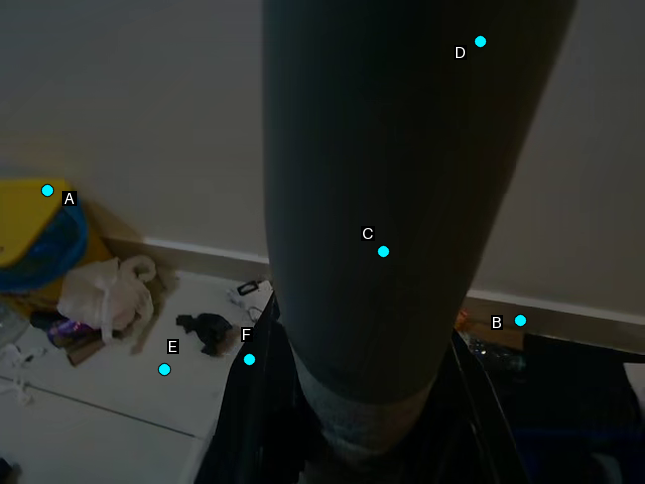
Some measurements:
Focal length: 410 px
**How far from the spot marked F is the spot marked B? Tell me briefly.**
Looks like 81.9 cm.

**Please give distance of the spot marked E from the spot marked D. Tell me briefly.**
Approximately 94.1 cm.

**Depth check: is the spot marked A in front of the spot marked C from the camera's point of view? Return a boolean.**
False

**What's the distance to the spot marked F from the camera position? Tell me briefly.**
Around 6.8 cm.

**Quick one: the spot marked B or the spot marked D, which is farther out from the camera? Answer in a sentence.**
The spot marked B is the more distant one.

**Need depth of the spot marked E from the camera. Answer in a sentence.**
The camera is 85.9 cm from the spot marked E.

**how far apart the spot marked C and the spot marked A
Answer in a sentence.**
It's about 104.5 cm.

